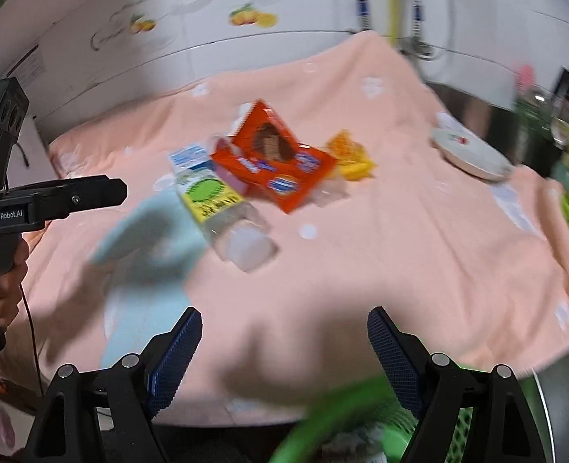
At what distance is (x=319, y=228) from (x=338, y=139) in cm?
16.3

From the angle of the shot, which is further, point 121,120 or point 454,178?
point 121,120

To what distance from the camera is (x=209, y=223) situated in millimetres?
230

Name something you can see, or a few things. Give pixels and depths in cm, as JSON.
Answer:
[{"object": "towel", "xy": [405, 273], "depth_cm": 21.3}, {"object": "basket", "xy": [324, 427], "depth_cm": 15.9}, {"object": "yellow wrapper", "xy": [351, 157], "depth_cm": 31.7}, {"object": "plate", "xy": [470, 155], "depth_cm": 38.8}]

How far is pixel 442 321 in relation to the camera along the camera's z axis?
0.563 feet

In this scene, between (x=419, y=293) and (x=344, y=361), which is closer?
(x=344, y=361)

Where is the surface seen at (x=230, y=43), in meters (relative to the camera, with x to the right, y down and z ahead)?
(-0.112, -0.404, 0.414)

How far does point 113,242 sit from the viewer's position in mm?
288

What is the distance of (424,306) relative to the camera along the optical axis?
0.606 ft

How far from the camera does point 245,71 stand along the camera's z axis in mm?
456

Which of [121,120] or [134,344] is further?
[121,120]

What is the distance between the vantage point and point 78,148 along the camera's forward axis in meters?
0.454

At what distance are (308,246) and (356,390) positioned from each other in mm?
145

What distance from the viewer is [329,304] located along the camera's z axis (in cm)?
20.0

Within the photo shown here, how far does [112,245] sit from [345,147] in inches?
13.90

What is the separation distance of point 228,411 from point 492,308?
0.269 meters

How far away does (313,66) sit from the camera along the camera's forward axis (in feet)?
1.467

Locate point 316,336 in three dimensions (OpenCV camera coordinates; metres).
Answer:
(0.025, 0.081, 0.181)
